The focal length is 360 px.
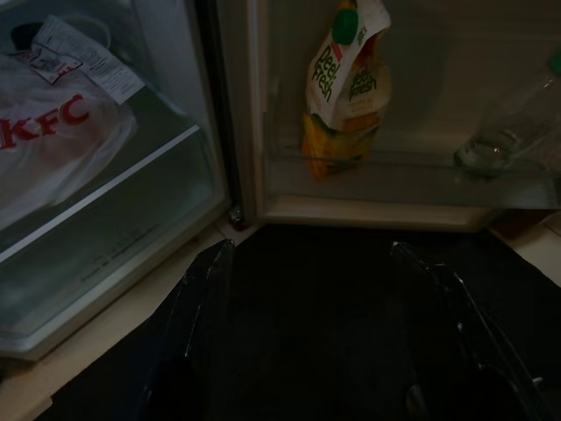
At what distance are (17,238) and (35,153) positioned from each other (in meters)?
0.10

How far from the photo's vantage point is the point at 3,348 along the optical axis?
0.46 meters

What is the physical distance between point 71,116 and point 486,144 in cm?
44.0

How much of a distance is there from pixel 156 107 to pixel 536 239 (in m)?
0.68

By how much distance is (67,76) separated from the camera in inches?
15.02

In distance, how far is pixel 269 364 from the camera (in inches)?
21.30

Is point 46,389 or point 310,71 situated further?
point 46,389

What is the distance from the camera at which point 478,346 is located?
6.6 centimetres

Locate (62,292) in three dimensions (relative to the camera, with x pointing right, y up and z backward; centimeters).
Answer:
(-31.7, -11.8, -50.9)

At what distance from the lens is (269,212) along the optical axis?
0.58 m

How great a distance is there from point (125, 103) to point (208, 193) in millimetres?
205

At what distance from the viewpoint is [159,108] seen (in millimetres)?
475

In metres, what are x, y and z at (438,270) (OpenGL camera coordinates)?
(0.036, -0.014, -0.082)

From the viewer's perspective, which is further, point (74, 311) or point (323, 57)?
point (74, 311)

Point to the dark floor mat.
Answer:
(307, 325)

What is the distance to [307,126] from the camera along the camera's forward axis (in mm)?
361

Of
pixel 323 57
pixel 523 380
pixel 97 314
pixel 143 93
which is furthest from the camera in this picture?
pixel 97 314

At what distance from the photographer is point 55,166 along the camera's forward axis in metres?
0.39
